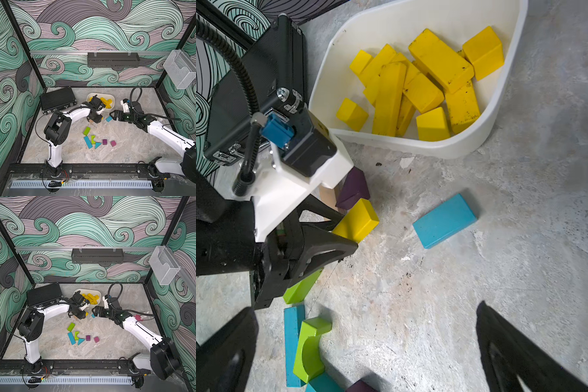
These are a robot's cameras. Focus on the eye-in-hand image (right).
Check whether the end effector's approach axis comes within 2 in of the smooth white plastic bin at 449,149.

no

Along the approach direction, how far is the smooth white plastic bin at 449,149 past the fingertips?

134 mm

